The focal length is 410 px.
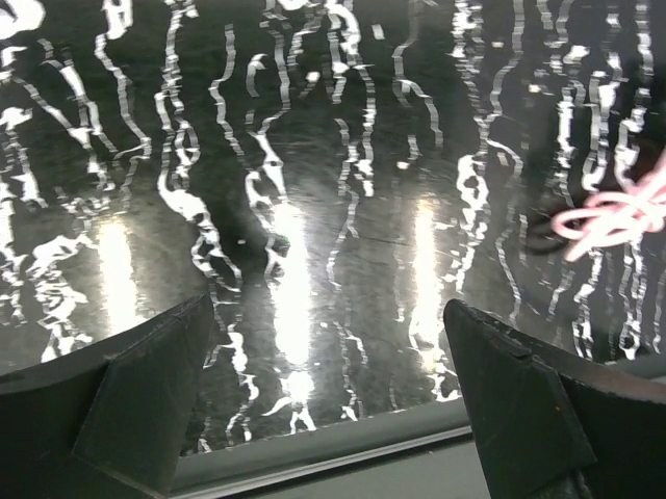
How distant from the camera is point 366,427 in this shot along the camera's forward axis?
0.33 m

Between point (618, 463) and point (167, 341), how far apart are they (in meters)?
0.10

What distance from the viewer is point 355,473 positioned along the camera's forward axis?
0.32m

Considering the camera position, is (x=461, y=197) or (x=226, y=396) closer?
(x=226, y=396)

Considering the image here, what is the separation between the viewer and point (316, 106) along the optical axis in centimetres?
28.1

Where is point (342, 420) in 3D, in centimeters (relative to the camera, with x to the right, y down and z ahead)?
(0.7, 13.1, 31.6)

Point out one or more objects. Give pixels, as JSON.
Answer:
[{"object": "pink cable", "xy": [624, 213]}]

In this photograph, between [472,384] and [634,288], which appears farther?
[634,288]

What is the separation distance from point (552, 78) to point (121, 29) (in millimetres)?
325

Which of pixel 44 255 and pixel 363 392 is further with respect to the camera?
pixel 363 392

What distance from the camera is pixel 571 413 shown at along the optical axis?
2.78 inches

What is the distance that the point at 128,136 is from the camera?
0.25 meters

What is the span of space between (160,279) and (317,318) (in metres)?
0.11

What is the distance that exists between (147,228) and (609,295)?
40.9cm

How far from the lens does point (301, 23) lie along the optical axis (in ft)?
0.89

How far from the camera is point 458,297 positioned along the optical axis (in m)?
0.33

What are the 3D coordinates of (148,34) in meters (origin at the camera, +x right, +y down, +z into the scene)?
(-0.114, -0.133, 0.245)

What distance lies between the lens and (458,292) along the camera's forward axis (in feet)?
1.09
